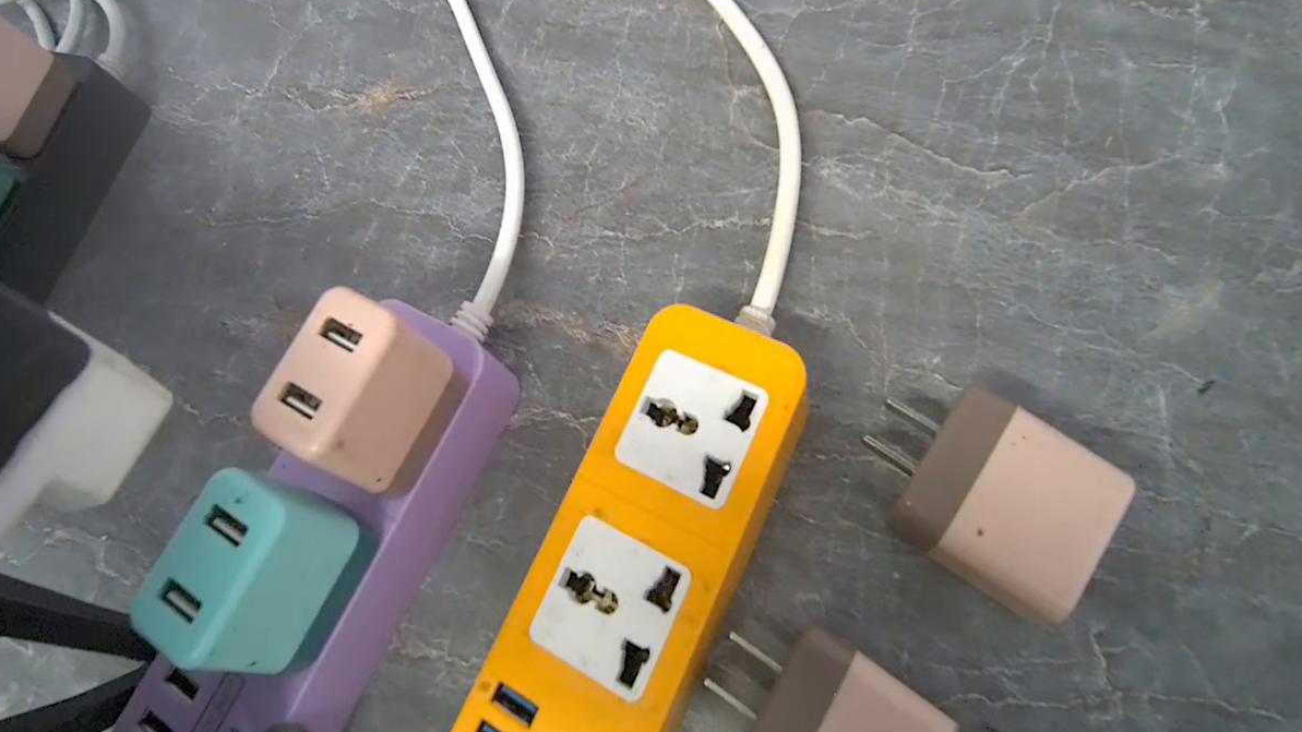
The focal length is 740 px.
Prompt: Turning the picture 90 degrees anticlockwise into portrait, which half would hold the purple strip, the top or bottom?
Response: Bottom.

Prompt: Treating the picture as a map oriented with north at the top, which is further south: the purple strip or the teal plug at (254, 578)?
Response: The purple strip.

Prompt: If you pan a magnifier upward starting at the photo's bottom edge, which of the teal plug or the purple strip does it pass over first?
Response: The purple strip.

